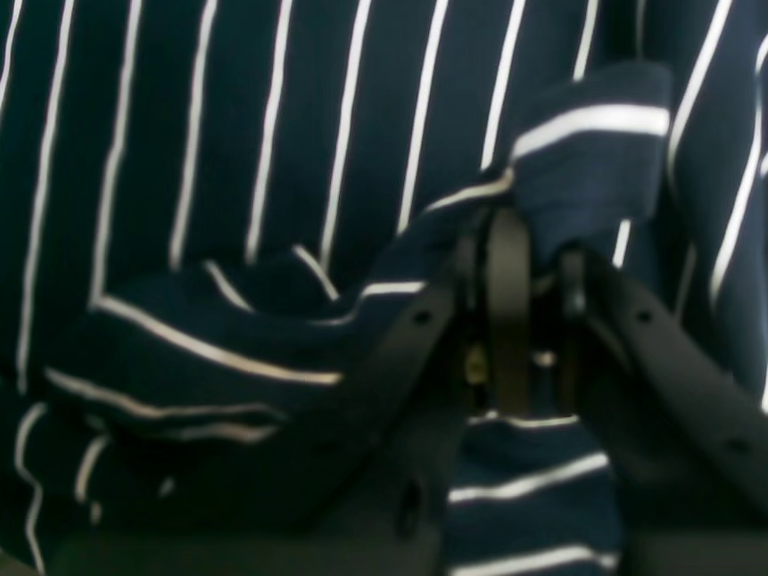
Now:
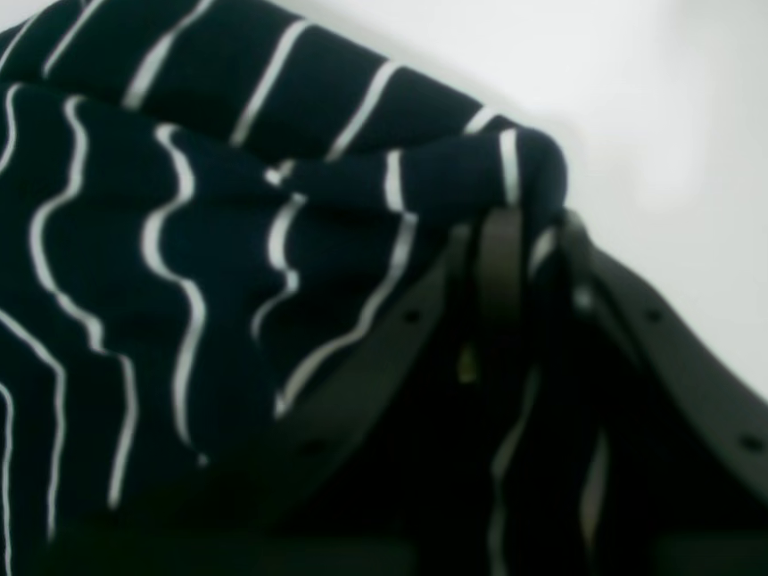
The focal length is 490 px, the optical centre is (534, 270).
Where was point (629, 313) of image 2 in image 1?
on the gripper
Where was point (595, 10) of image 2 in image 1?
out of view
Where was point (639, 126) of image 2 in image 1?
out of view
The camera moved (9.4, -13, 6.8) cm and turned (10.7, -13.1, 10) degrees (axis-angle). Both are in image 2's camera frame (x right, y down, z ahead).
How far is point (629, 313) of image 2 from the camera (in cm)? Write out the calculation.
In image 1: it moves with the camera, so can't triangulate
Depth ~ 8.2 cm
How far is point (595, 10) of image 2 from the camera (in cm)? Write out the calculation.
In image 1: out of view, so can't triangulate
Depth ~ 11.9 cm
